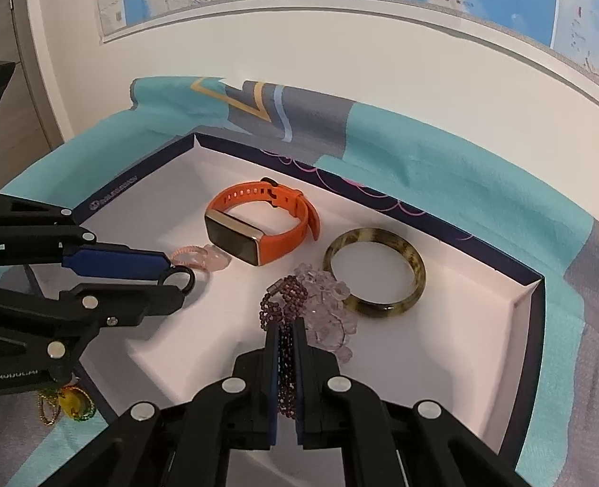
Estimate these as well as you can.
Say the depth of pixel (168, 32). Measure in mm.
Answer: It's roughly 329 millimeters from the lens.
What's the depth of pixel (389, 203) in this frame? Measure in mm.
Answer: Roughly 174 millimeters from the viewpoint.
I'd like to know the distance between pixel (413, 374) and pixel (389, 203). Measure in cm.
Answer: 10.2 centimeters or so.
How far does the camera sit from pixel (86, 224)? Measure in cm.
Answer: It's 17.9 centimeters away.
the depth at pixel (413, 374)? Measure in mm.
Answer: Close to 126 millimeters.
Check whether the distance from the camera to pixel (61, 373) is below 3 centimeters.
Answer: no
